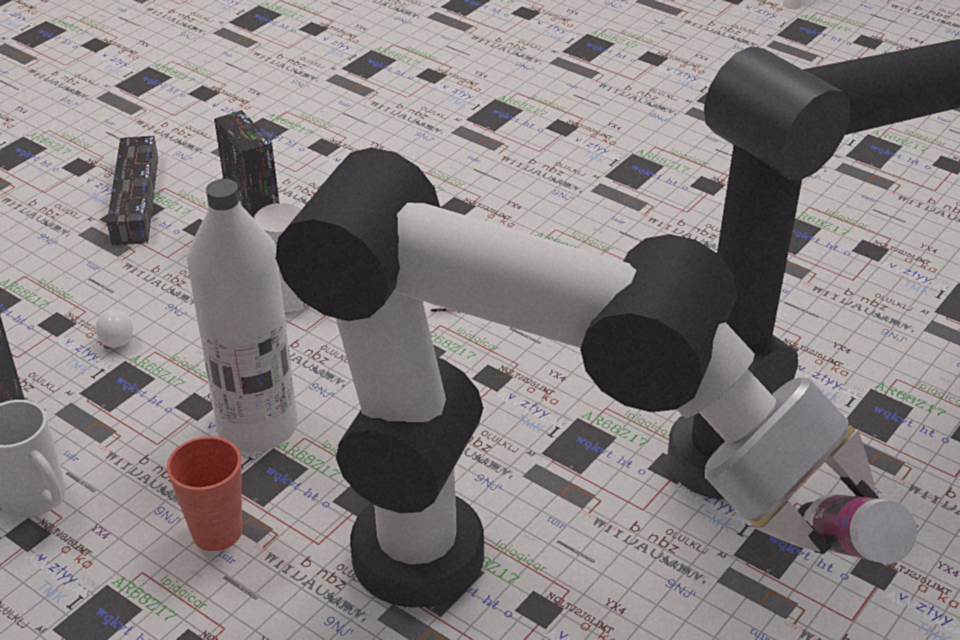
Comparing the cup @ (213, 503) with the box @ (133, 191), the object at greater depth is the box.
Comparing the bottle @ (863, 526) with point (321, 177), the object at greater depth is point (321, 177).
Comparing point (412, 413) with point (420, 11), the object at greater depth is point (420, 11).
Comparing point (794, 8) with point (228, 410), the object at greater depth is point (794, 8).
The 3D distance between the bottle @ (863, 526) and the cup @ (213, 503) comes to 0.62 metres.
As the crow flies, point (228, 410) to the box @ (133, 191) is 0.46 metres.
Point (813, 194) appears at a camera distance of 1.91 metres.
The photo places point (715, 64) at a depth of 2.17 metres.
